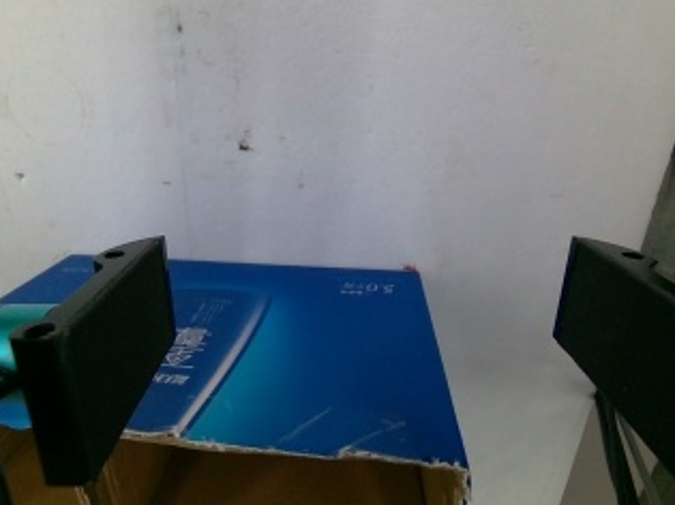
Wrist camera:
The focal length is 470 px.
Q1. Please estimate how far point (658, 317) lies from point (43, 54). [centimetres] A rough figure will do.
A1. 33 cm

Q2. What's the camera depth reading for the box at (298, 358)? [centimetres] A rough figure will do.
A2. 22 cm

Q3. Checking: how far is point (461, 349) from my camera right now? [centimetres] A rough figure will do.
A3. 34 cm

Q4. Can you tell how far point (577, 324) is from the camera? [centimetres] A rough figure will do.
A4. 10 cm

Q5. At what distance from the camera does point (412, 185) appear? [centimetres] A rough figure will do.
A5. 30 cm

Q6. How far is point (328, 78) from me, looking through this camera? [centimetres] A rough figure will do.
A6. 27 cm

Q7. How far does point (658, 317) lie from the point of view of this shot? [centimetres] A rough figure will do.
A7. 8 cm

